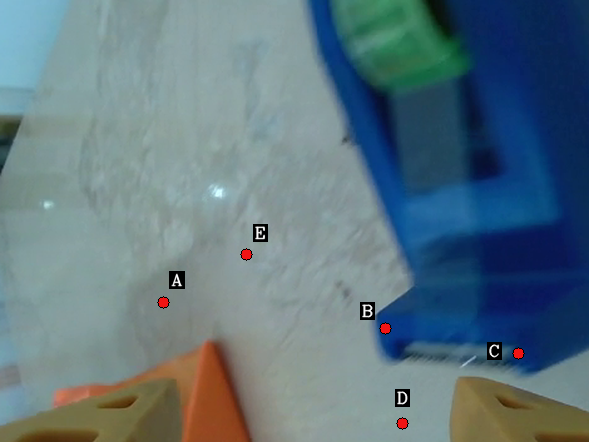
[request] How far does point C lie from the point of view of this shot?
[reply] 4.0 inches.
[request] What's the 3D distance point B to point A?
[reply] 11.0 inches.
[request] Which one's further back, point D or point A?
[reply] Point A.
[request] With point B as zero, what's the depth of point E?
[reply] 6.3 inches.
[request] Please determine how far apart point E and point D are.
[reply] 5.0 inches.
